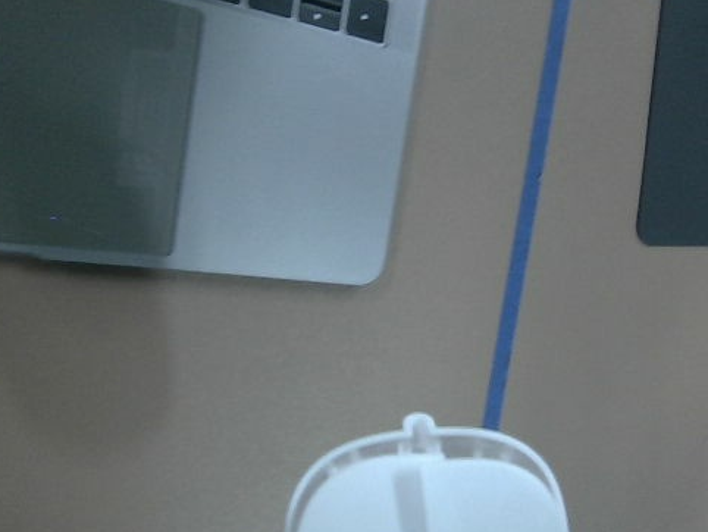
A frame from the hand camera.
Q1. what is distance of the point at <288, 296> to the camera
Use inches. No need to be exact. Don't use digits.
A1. eleven inches

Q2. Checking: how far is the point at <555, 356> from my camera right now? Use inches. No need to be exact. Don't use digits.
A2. thirteen inches

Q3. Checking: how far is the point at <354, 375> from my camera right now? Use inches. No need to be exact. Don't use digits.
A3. twelve inches

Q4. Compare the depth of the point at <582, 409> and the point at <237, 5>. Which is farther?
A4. the point at <582, 409>

